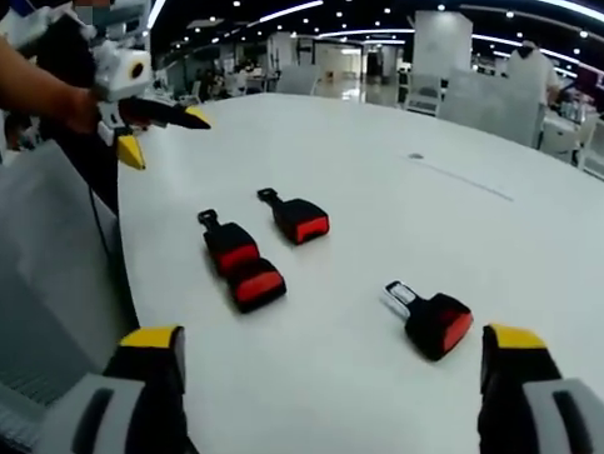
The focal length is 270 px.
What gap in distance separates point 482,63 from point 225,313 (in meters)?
6.813

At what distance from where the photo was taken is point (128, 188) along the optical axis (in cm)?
49.6

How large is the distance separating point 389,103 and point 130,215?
5471mm

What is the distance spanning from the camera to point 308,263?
0.951ft

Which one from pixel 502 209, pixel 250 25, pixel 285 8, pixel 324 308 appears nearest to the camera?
pixel 324 308

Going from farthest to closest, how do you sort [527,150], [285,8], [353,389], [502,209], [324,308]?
[285,8] → [527,150] → [502,209] → [324,308] → [353,389]

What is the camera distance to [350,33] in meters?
5.042

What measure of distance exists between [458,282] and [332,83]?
6280 millimetres

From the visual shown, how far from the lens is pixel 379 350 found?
19.5cm

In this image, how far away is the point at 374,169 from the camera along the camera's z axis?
19.74 inches

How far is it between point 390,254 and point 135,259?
326 mm

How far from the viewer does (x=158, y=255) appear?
0.308 m

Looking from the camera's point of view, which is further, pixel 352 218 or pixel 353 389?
pixel 352 218

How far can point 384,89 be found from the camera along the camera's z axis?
5.049 meters

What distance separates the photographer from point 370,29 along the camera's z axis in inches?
190.15

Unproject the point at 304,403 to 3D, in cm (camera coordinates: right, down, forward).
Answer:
(-0.1, 13.0, 16.2)

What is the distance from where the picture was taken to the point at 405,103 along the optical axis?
2723 mm

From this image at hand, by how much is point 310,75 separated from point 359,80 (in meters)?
4.652

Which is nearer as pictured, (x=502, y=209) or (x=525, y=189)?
(x=502, y=209)

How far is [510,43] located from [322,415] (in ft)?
21.778

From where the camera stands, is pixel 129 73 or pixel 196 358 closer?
pixel 196 358

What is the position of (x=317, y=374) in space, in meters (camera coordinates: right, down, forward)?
(0.010, 0.115, 0.182)

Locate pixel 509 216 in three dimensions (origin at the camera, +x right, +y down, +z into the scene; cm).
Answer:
(34.3, -1.2, 33.9)
